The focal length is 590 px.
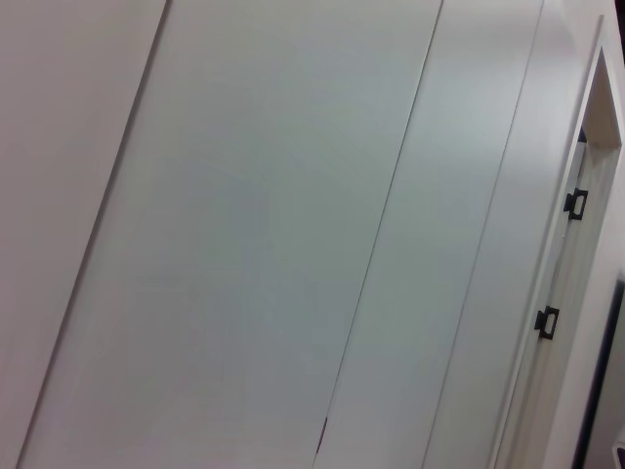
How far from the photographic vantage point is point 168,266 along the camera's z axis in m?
0.436

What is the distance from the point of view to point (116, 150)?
1.276 ft

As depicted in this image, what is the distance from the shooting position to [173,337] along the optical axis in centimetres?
45.2

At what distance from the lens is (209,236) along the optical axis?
0.464 m
